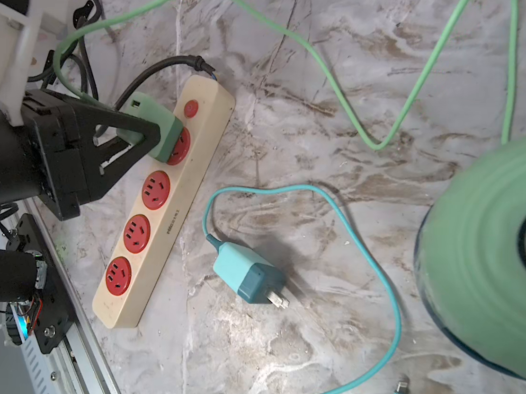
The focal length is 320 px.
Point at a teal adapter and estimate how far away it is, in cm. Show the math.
Location: (250, 275)
Endpoints: (217, 252), (287, 304)
Apparent size = sqrt((287 - 217)^2 + (304 - 252)^2) = 87 px
Real size ≈ 6.4 cm
Depth = focal length * real size / apparent size = 320 * 6.4 / 87 = 23.5 cm
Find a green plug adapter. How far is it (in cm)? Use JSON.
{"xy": [143, 107], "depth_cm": 29.0}
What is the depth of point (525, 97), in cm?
19.5
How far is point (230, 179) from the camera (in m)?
0.302
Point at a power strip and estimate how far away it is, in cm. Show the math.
Location: (206, 103)
Endpoints: (109, 327), (216, 81)
Apparent size = sqrt((216 - 109)^2 + (327 - 81)^2) = 268 px
Real size ≈ 24.8 cm
Depth = focal length * real size / apparent size = 320 * 24.8 / 268 = 29.6 cm
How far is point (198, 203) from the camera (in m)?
0.318
